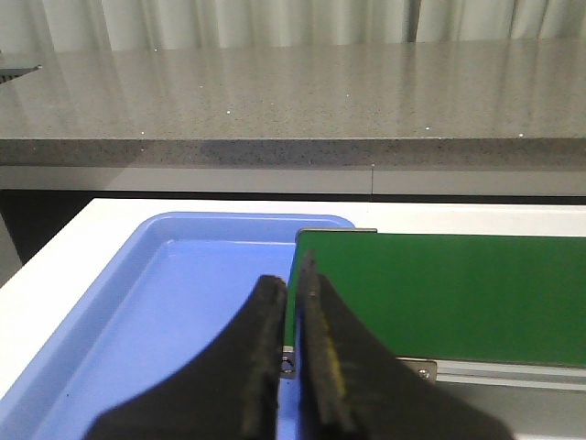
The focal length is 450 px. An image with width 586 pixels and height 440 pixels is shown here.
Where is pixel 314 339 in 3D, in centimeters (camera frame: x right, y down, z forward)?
(0.4, 2.5, 8.2)

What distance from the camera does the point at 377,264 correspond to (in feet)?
1.293

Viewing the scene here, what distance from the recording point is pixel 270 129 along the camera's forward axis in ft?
2.058

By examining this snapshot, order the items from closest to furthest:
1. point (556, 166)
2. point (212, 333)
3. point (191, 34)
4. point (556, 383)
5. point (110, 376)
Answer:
point (556, 383), point (110, 376), point (212, 333), point (556, 166), point (191, 34)

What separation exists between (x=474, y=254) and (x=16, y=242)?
29.10 inches

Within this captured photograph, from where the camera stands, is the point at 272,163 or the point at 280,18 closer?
the point at 272,163

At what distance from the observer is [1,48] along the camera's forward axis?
49.27 inches

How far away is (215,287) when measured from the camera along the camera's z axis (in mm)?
479

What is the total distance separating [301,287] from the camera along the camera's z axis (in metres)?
0.106

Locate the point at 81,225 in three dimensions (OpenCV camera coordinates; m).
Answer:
(-0.289, 0.036, 0.613)

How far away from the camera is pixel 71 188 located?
69.1cm

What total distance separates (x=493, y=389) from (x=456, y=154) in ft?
1.061

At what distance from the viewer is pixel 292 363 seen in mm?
321

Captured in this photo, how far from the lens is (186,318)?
0.441 metres

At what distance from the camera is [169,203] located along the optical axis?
0.658 meters

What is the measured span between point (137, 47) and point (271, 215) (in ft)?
2.836

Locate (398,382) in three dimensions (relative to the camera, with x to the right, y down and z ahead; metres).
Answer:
(0.016, 0.027, 0.067)

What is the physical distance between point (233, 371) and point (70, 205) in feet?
2.393

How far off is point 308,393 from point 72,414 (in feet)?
1.164

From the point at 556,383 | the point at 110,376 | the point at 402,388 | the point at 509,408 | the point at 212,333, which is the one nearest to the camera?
the point at 402,388

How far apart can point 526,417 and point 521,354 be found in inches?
2.82

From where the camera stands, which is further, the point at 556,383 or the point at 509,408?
the point at 509,408
